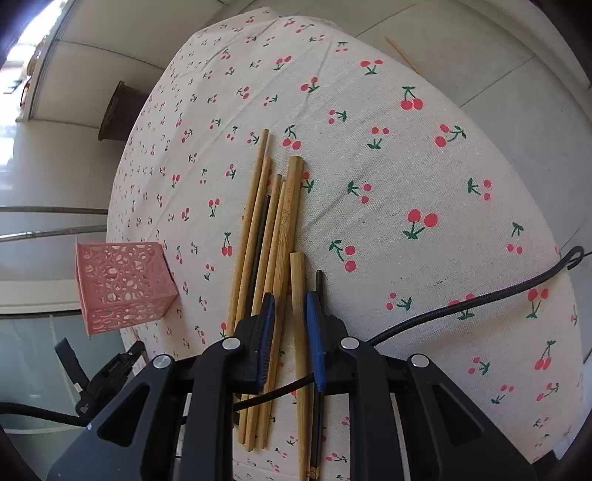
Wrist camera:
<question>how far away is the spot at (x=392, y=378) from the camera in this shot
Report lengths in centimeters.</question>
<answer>6.4 centimeters</answer>
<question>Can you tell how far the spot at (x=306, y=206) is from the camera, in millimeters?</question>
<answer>125 millimeters</answer>
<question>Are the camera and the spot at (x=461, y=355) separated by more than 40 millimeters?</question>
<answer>Yes</answer>
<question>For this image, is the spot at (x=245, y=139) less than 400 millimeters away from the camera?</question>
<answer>Yes</answer>
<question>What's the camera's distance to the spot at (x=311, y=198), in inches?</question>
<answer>4.9 inches</answer>
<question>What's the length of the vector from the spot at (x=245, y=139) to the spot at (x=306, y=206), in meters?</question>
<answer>0.075 meters</answer>
